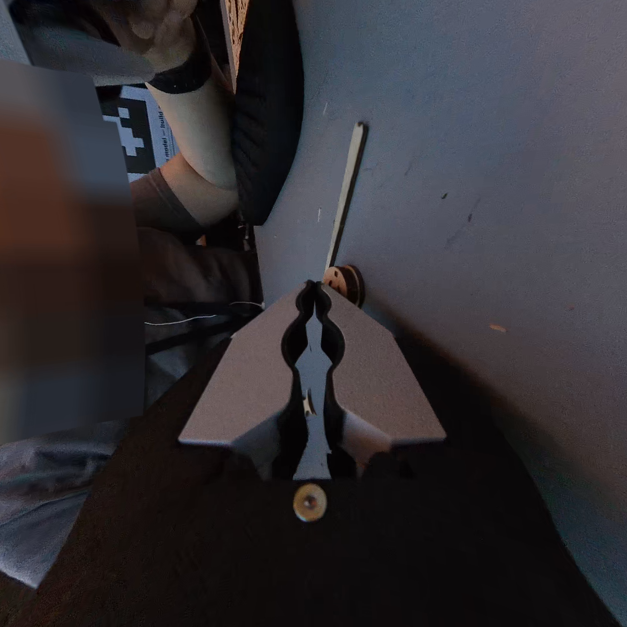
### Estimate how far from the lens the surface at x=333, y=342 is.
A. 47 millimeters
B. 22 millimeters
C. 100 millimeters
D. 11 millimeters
C.

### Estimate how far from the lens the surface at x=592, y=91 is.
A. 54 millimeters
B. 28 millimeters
A.

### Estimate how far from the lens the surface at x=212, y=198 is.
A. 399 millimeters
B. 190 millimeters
A.

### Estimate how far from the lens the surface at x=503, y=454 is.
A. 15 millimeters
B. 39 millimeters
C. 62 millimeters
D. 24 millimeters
C.

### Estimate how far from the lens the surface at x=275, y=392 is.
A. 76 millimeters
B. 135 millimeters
A.

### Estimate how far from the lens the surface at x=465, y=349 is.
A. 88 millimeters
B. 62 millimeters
A.

